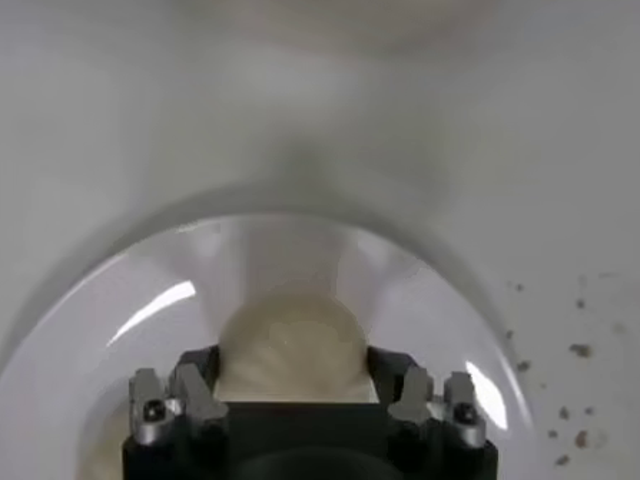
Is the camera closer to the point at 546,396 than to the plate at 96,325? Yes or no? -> No.
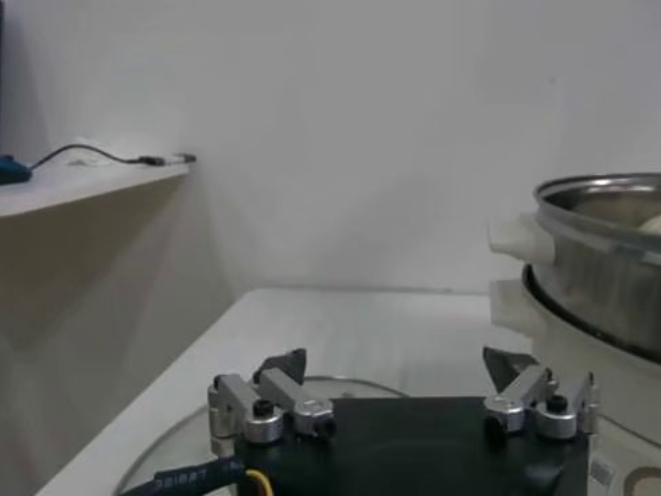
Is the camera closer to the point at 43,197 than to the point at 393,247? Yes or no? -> Yes.
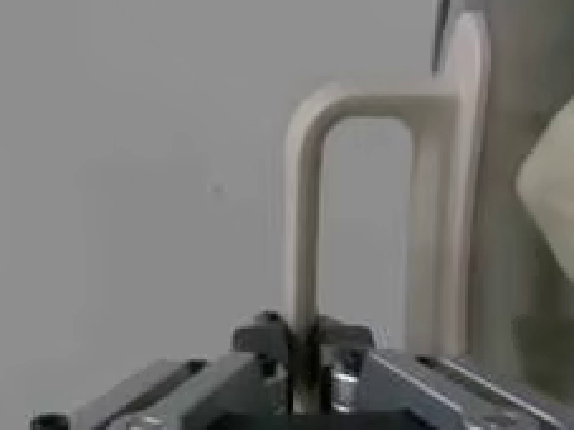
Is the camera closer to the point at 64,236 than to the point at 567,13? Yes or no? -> No.
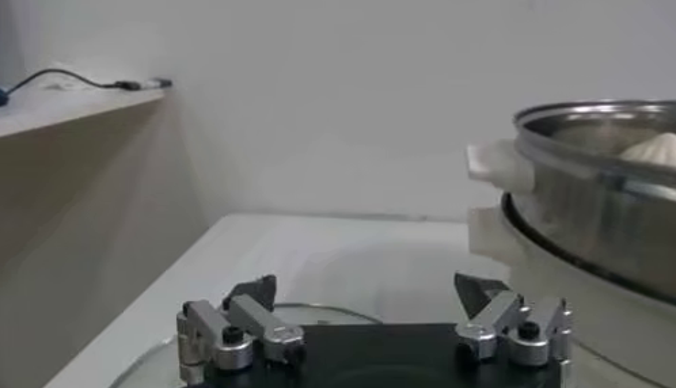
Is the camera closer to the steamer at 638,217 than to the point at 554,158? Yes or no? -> Yes.
